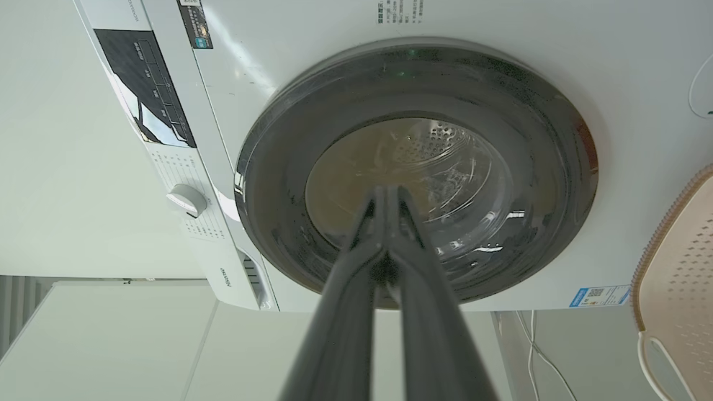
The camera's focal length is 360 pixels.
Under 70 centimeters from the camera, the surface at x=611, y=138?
Yes
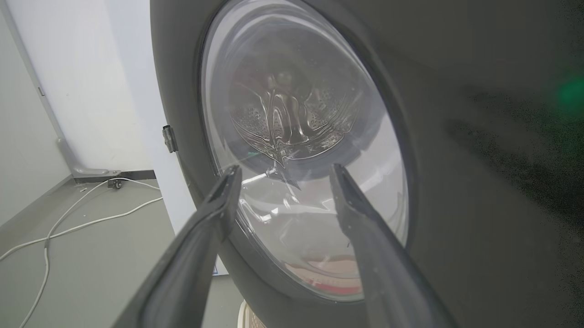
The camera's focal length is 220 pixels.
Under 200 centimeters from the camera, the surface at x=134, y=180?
Yes
